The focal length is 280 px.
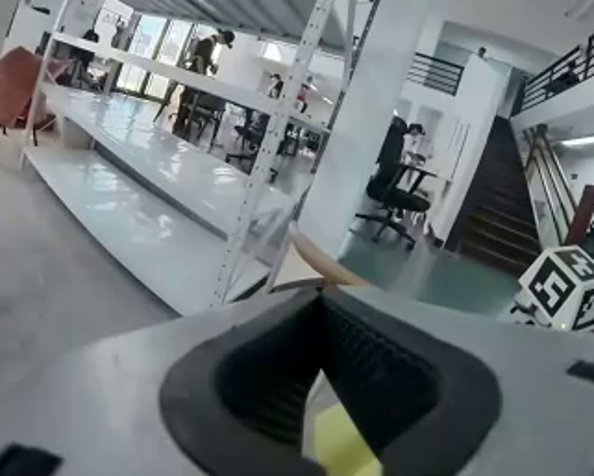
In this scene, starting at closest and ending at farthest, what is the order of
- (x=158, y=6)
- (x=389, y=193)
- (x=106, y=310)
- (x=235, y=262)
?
(x=235, y=262)
(x=106, y=310)
(x=158, y=6)
(x=389, y=193)

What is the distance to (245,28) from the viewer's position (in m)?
1.36

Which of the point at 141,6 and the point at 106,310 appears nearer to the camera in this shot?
the point at 106,310

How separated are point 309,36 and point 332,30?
0.40 m

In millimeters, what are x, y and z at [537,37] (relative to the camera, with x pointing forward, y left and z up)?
(3785, -5385, 3989)

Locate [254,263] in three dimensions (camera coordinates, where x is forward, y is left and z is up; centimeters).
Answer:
(167.3, 24.7, -15.5)

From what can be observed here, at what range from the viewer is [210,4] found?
1105 mm

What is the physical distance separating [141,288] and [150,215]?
515 millimetres

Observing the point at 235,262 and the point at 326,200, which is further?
the point at 326,200

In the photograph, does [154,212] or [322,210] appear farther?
[154,212]

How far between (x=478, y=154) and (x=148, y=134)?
3.14 metres

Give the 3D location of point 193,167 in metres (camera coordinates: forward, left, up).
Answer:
(1.337, 0.527, 0.333)

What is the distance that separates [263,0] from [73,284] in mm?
1552

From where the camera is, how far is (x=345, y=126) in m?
1.17

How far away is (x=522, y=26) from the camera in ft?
12.54

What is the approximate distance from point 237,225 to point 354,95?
763mm

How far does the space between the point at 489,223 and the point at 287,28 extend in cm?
319.4

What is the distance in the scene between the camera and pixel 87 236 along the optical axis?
1486 mm

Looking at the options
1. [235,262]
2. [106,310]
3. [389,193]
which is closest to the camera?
[235,262]

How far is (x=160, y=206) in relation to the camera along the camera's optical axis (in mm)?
1843

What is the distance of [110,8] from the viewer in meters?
3.49

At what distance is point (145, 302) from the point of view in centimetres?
129.7

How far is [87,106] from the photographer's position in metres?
1.49
